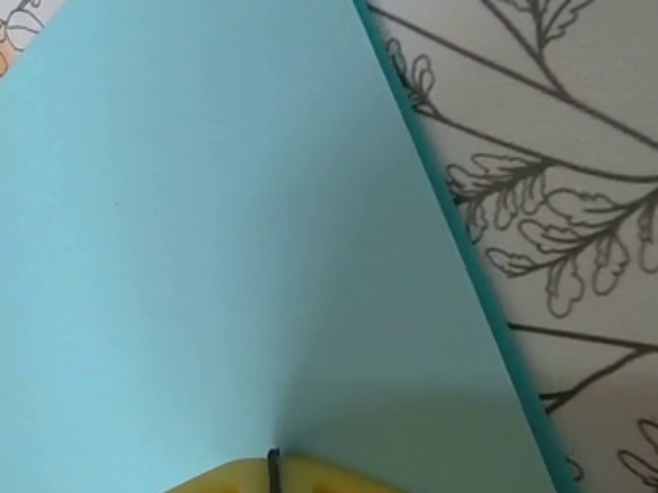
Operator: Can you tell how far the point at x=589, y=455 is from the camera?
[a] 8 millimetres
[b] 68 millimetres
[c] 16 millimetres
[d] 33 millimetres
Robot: b
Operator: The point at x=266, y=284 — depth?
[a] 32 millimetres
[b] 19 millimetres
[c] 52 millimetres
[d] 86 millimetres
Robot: d
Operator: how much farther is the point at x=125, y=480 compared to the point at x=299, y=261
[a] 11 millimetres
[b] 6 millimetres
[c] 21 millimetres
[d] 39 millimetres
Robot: d
